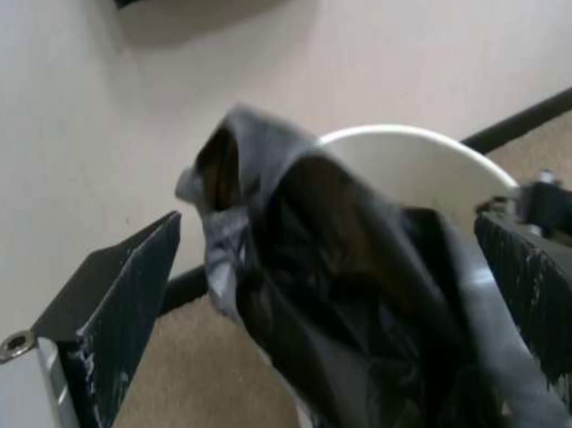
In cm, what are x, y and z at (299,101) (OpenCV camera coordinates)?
(2.5, -14.4, 61.1)

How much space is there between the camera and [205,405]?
56.1 cm

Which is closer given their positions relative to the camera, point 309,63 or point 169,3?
point 169,3

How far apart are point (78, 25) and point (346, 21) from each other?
0.384 meters

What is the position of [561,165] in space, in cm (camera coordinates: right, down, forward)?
(64.8, -8.6, 81.5)

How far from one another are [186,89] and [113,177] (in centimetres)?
14.5

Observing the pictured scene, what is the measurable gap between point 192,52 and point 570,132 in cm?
95.1

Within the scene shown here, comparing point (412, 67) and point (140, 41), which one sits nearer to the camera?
point (140, 41)

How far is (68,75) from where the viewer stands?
1.474 feet

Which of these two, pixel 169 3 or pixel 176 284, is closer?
pixel 169 3

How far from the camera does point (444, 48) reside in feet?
2.282

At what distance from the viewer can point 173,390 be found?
1.909 feet

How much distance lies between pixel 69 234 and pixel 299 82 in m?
0.399

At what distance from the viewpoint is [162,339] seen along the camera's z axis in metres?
0.641

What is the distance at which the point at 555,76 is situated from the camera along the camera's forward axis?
0.888 m

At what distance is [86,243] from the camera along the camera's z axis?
562 mm

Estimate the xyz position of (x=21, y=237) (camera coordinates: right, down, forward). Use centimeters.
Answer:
(-37.8, 2.5, 51.7)

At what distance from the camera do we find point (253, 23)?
1.699 ft

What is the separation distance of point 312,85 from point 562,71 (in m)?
0.732

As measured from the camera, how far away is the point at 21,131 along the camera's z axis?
0.457m

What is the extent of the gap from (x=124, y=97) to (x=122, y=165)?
7.9 centimetres
